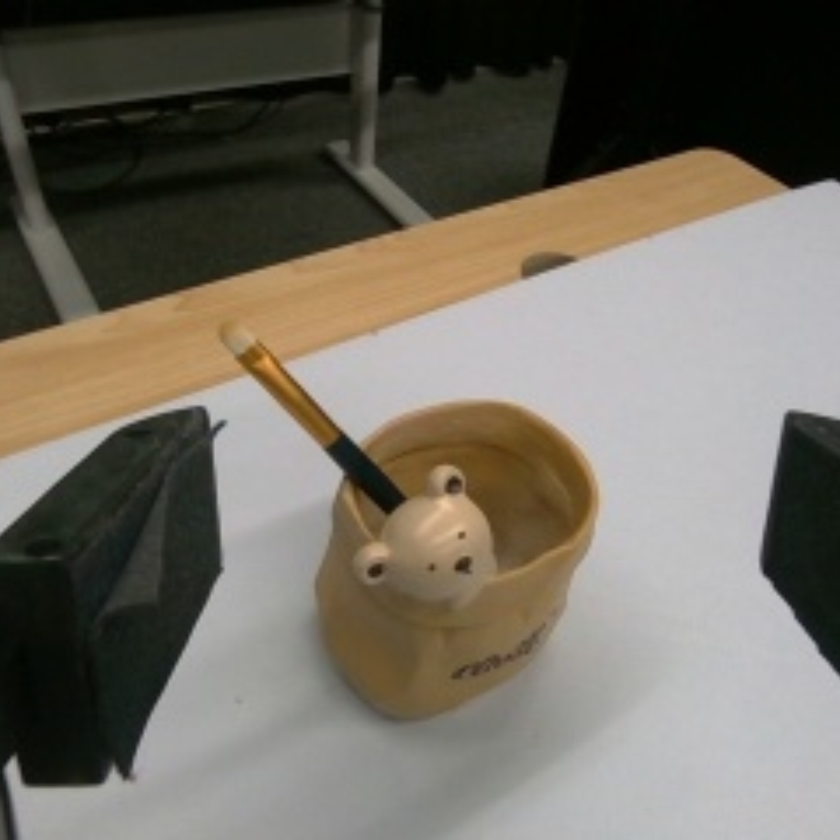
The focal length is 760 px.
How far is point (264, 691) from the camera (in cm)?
25.6
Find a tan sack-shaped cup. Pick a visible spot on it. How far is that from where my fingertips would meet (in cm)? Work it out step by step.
Where the fingertips would meet: at (482, 470), depth ≈ 11.4 cm
Tan sack-shaped cup: at (428, 645), depth ≈ 21.7 cm
Forward = object depth − fingertip depth = 21.7 − 11.4 = 10.3 cm
Right of the fingertips ≈ -0.6 cm
Down from the fingertips ≈ 5.7 cm
Straight-line distance = √(forward² + right² + down²) = √(10.3² + (-0.6)² + 5.7²) = 11.8 cm
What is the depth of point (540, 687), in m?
0.265
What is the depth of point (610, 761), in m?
0.250
